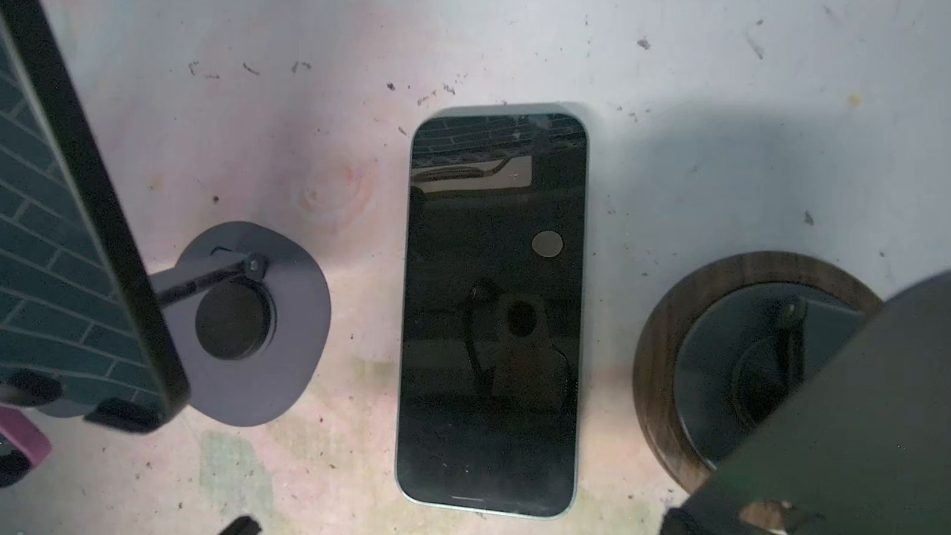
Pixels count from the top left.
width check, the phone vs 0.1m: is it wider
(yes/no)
No.
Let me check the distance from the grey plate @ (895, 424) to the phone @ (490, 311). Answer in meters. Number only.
0.111
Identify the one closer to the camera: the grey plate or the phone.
grey plate
